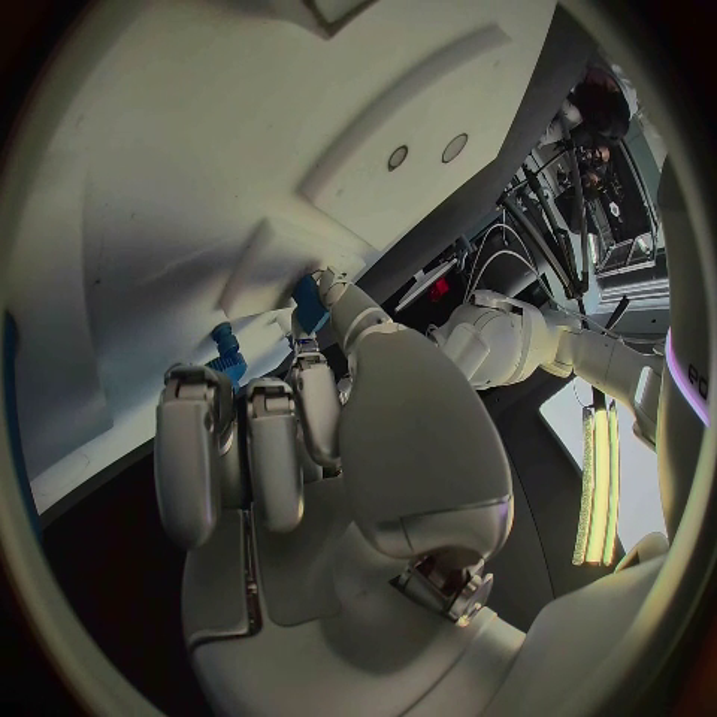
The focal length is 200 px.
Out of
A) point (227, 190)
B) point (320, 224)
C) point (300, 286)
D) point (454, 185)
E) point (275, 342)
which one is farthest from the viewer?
point (275, 342)

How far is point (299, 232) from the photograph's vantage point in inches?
3.50

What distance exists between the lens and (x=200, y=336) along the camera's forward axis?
10.1 cm

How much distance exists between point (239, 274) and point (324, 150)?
5.8 cm

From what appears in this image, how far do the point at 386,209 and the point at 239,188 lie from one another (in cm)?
9.3

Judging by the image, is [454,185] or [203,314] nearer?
[203,314]

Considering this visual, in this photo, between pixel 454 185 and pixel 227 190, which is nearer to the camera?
pixel 227 190

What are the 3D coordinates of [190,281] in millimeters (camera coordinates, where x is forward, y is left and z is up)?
(65, 67, 25)

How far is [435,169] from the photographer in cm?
10.4

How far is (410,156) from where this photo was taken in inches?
3.14

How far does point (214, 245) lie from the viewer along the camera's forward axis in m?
0.063

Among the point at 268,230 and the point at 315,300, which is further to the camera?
the point at 315,300

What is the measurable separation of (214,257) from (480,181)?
306 millimetres

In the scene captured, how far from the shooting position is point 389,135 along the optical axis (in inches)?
2.44

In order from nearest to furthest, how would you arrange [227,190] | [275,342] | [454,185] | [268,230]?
[227,190], [268,230], [454,185], [275,342]

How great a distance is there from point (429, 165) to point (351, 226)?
0.191 ft

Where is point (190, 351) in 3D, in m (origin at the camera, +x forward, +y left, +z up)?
(0.102, 0.101, 0.003)

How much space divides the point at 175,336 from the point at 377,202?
0.413 ft

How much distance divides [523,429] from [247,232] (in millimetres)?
2795

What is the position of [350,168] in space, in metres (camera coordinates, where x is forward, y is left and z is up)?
(0.068, 0.001, 0.062)

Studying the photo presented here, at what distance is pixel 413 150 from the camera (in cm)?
7.6

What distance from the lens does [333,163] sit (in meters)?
0.065

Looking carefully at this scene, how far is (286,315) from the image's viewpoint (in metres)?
0.166
